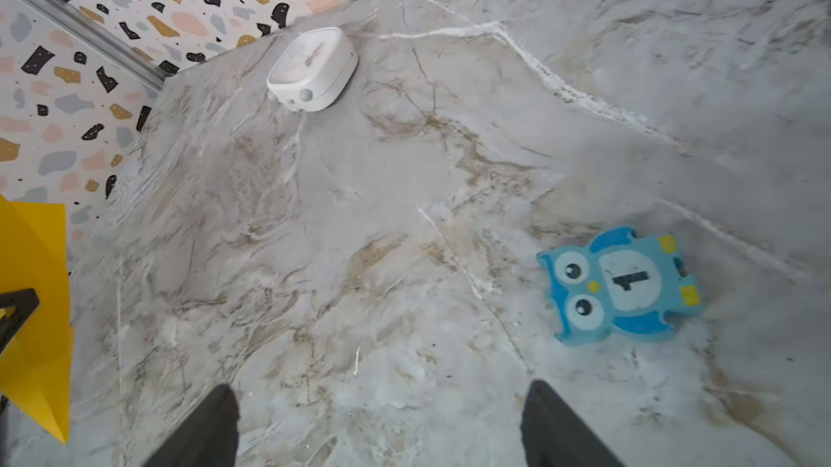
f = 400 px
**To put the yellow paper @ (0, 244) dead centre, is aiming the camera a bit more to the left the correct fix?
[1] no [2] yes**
2

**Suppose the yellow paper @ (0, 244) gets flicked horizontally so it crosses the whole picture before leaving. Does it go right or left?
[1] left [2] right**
2

